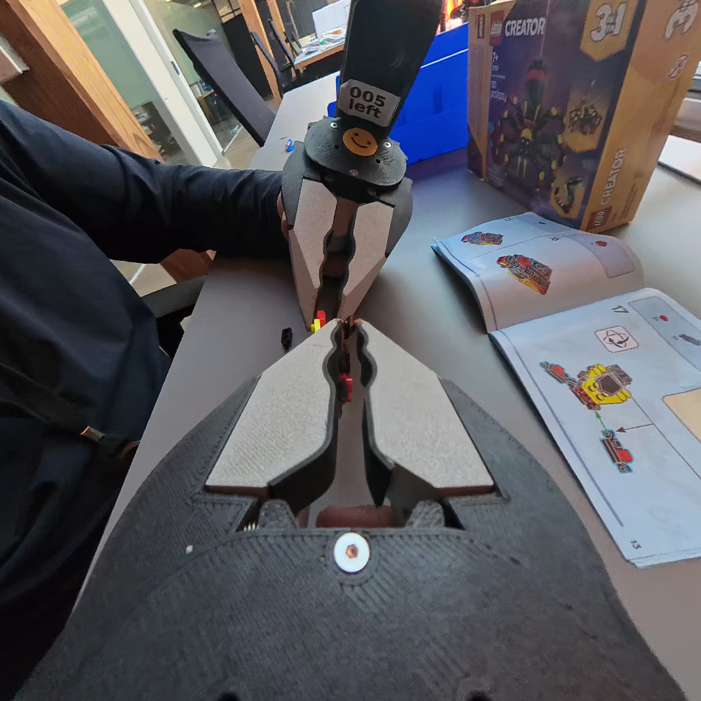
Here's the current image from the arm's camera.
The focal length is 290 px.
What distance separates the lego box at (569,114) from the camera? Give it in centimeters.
It's roughly 20.5 centimeters from the lens.
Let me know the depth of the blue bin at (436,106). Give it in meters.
0.378 meters.
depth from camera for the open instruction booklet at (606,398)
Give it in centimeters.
Roughly 15.7 centimeters.
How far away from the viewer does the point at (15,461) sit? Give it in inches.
8.6 inches from the camera.
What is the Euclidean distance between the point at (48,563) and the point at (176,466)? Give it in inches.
11.4 inches
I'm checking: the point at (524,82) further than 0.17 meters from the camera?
Yes.
